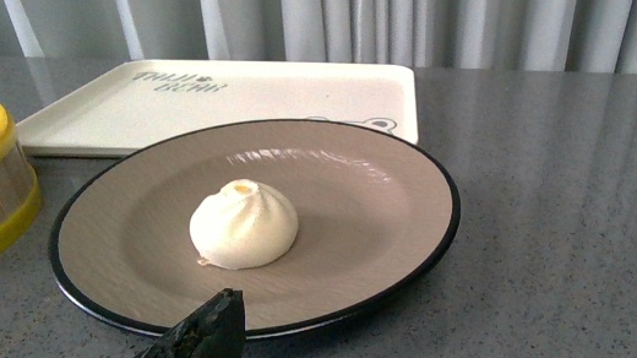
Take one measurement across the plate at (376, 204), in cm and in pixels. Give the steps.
Actual size ≈ 21.1 cm
Opposite edges: (52, 261), (459, 197)
Apparent size = √((459 - 52)² + (261 - 197)²) = 412 px
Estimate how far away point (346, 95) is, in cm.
58.0
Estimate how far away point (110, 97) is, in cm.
56.9
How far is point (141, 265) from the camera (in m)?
0.254
